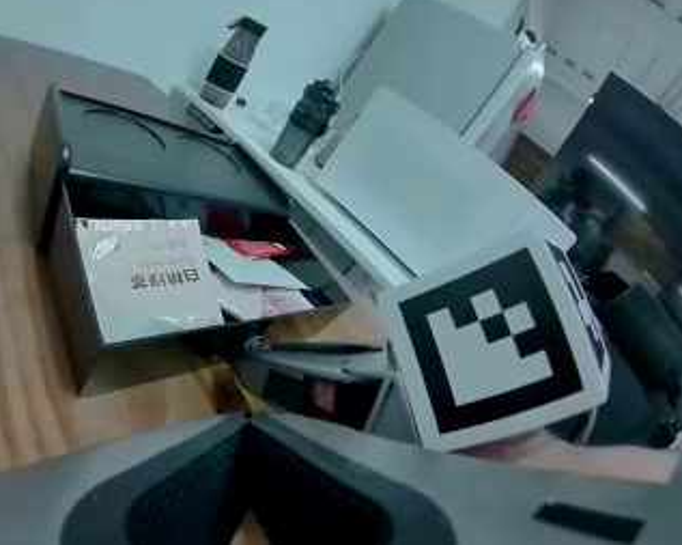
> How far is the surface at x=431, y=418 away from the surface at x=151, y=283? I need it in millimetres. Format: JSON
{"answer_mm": 162}
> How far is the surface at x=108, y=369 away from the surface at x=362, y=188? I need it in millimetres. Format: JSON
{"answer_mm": 581}
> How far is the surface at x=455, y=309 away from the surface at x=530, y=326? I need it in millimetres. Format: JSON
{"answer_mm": 26}
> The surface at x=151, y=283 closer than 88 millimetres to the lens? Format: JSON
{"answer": false}
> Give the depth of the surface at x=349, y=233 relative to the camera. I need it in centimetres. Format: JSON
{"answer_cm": 61.2}
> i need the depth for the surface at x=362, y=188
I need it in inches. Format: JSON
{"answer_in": 25.4}
